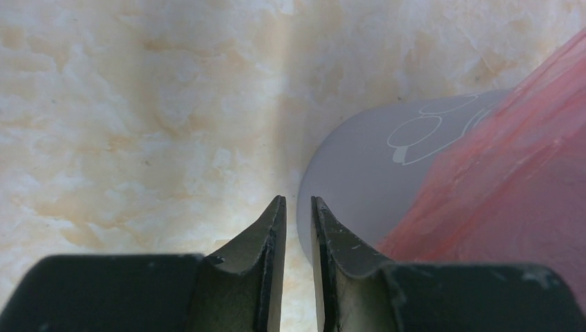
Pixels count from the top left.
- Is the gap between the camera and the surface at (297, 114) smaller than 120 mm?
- No
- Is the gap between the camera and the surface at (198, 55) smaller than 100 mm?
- No
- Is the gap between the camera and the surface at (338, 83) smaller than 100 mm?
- No
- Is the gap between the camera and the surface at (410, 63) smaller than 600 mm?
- Yes
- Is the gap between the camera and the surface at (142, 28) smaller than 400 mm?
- Yes
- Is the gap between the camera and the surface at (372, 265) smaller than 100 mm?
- Yes
